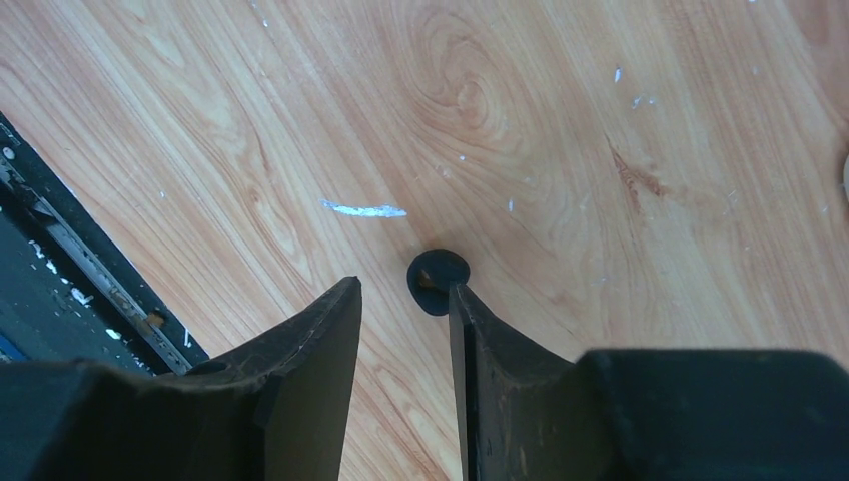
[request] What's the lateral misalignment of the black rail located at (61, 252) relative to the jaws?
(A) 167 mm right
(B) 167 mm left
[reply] (B) 167 mm left
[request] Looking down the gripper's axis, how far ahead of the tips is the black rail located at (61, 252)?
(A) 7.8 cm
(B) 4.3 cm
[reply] (B) 4.3 cm
